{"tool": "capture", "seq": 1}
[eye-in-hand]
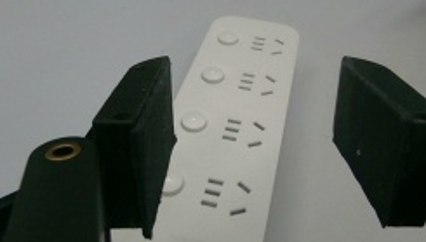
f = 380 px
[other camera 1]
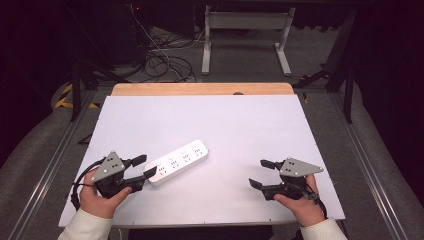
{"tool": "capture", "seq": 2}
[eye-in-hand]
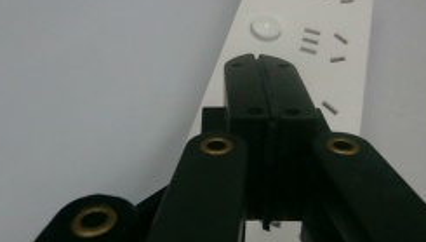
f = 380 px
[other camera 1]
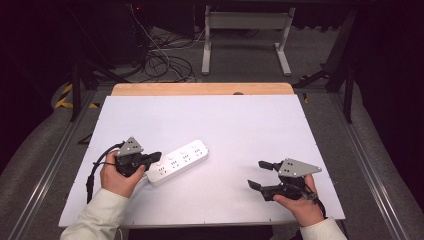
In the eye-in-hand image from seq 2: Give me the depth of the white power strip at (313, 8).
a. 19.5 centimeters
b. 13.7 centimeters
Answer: a
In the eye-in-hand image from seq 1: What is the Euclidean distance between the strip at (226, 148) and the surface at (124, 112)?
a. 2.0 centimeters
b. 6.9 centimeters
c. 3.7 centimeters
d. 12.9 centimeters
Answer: d
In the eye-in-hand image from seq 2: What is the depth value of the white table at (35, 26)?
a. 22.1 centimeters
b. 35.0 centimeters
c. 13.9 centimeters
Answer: a
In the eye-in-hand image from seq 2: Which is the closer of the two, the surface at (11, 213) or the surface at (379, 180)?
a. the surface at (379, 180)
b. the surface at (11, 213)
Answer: a
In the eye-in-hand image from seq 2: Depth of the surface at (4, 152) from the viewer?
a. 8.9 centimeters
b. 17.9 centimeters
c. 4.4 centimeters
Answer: b
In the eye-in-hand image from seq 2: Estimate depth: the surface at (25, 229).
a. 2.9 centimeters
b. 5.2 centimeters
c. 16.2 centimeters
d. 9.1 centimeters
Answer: c
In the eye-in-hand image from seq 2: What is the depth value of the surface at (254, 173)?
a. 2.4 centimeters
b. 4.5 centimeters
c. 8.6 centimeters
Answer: c
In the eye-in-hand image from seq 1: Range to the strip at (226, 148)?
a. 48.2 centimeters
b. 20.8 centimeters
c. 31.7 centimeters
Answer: b
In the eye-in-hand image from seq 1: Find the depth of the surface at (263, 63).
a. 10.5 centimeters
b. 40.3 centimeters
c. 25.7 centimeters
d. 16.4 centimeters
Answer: c
